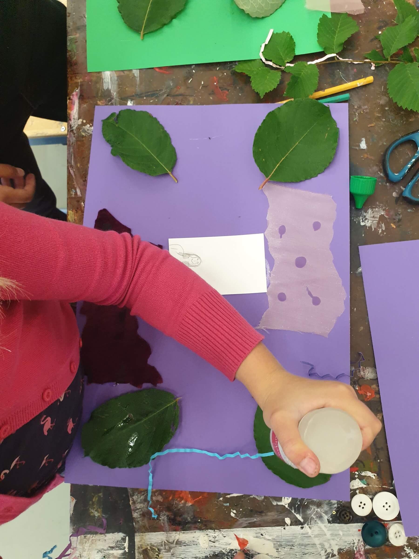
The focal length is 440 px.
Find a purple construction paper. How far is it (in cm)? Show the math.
Location: (194, 216)
Edges: (211, 107), (216, 489)
Apparent size = sqrt((216 - 211)^2 + (489 - 107)^2) = 382 px
Physical size: about 42.2 cm
Depth = focal length * physical size / apparent size = 440 * 42.2 / 382 = 48.6 cm
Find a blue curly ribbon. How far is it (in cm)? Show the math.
Location: (197, 451)
Edges: (149, 477), (273, 453)
Apparent size = sqrt((273 - 149)^2 + (477 - 453)^2) = 126 px
Physical size: about 13.5 cm
Depth = focal length * physical size / apparent size = 440 * 13.5 / 126 = 47.1 cm
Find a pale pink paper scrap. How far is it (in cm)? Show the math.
Location: (302, 262)
Edges: (295, 188), (306, 331)
Apparent size = sqrt((306 - 295)^2 + (331 - 188)^2) = 143 px
Physical size: about 15.6 cm
Depth = focal length * physical size / apparent size = 440 * 15.6 / 143 = 48.0 cm
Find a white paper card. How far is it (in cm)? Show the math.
Location: (225, 261)
Edges: (169, 245), (265, 272)
Apparent size = sqrt((265 - 169)^2 + (272 - 245)^2) = 100 px
Physical size: about 11.0 cm
Depth = focal length * physical size / apparent size = 440 * 11.0 / 100 = 48.4 cm
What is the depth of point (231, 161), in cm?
50.0
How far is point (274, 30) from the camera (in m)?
0.488
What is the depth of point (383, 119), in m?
0.484
